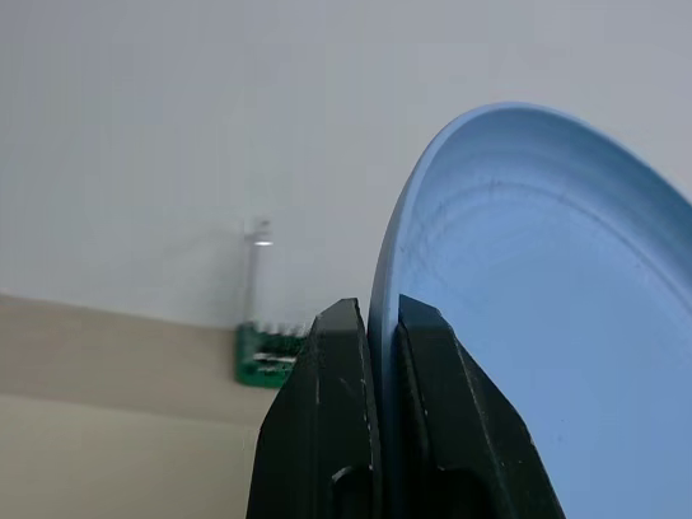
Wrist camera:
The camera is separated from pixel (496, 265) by 15 centimetres.
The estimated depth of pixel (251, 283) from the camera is 61 centimetres.
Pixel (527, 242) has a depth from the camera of 16 centimetres.
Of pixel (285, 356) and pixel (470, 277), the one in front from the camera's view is pixel (470, 277).
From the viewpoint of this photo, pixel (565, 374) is 15 centimetres away.
